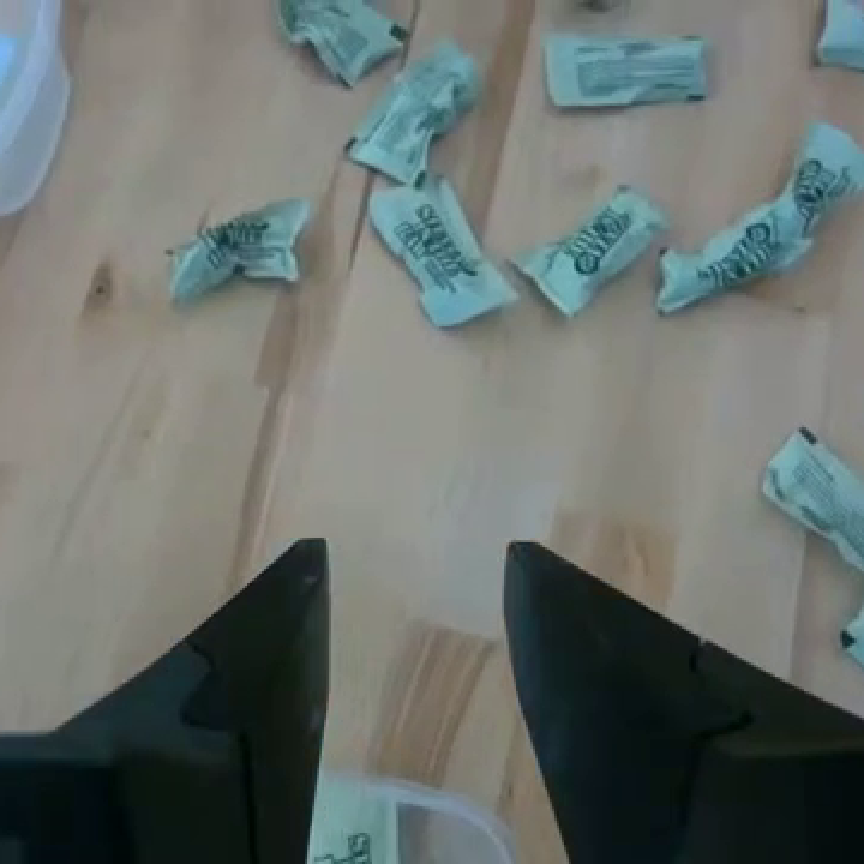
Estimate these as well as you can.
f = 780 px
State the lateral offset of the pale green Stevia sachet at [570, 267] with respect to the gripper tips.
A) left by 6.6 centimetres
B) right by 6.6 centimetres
B
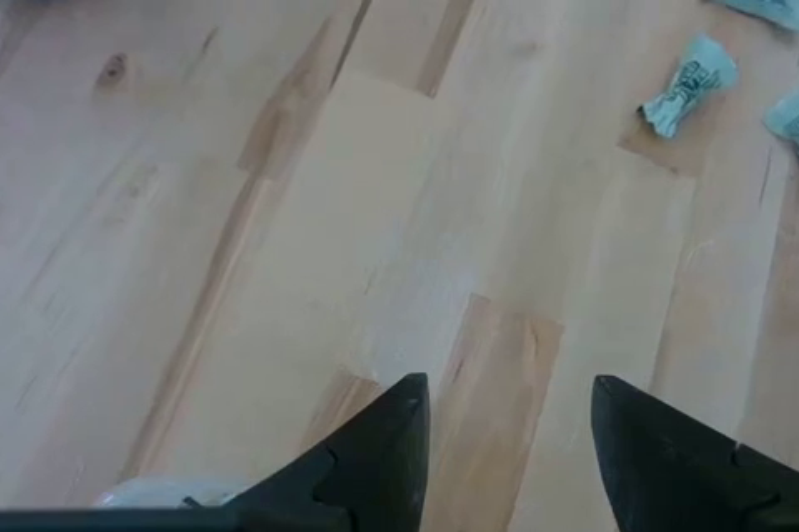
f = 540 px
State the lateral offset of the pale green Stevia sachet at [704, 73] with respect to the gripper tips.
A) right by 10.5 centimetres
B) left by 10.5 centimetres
A
